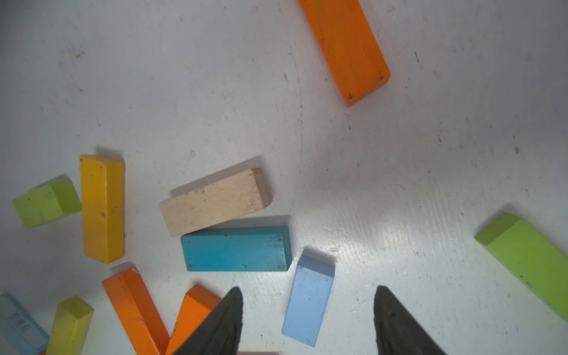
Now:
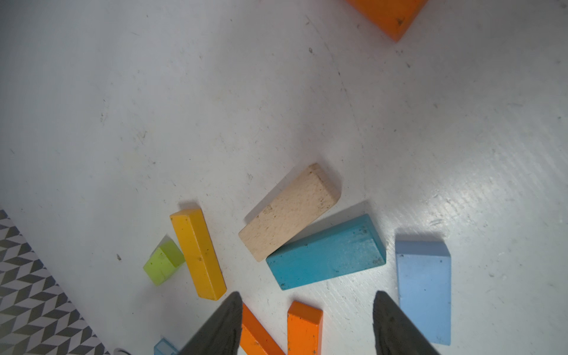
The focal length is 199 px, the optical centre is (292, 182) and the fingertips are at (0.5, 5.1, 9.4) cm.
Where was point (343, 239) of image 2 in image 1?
[260, 240]
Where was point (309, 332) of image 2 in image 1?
[201, 317]
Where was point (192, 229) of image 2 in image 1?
[105, 180]
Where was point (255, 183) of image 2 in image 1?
[195, 161]
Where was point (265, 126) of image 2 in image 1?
[224, 115]
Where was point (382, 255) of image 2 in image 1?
[286, 263]
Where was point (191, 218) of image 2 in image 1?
[108, 168]
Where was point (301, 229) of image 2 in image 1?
[226, 220]
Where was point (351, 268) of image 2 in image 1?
[259, 267]
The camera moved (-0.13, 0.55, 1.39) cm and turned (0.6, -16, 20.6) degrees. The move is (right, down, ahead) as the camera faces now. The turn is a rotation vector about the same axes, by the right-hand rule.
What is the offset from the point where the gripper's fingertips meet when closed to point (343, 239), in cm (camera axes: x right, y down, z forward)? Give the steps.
Same point in image 1: (260, 240)
Lens distortion: small
With the camera's turn undone = (260, 240) rotated by (-0.6, 16, -20.6) degrees = (338, 240)
Parallax in x = 338 - 343 = -5 px, too small to triangulate
Depth by eye: about 12.9 cm
Right of the camera: about 3.3 cm
Down from the camera: about 3.4 cm
Offset = (right, down, depth) - fingertips = (3.3, 3.4, 12.9) - (0.5, 5.1, 9.4) = (2.8, -1.7, 3.5) cm
Between the fingers? no
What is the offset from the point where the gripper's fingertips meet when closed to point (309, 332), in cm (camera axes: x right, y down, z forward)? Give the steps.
Same point in image 1: (201, 317)
Lens distortion: small
With the camera's turn undone = (201, 317) rotated by (-0.6, 16, -20.6) degrees = (310, 326)
Parallax in y = 326 - 332 = -6 px, too small to triangulate
Depth by eye: about 16.6 cm
Right of the camera: about 1.4 cm
Down from the camera: about 11.7 cm
Offset = (right, down, depth) - fingertips = (1.4, 11.7, 16.6) - (0.5, 5.1, 9.4) = (0.9, 6.6, 7.2) cm
Between the fingers? no
